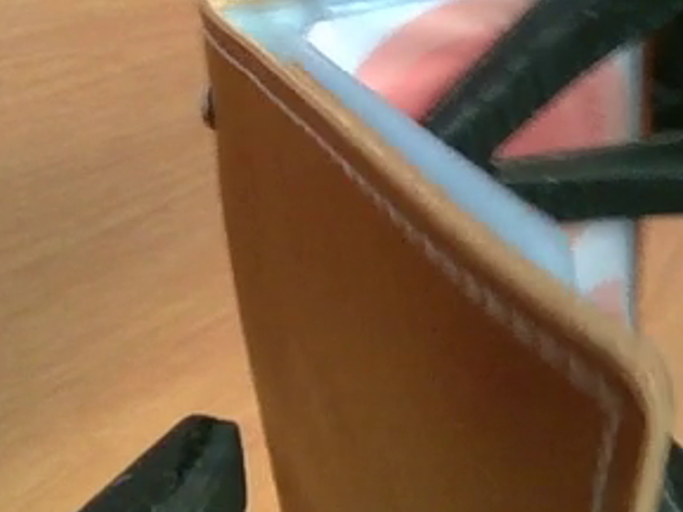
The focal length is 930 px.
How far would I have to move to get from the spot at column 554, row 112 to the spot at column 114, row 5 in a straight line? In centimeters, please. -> 56.9
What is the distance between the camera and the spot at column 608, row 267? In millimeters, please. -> 165
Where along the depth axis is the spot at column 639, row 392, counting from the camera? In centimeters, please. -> 6.6
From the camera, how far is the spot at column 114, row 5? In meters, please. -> 0.658
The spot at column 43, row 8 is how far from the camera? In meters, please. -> 0.623
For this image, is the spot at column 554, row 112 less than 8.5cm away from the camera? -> no
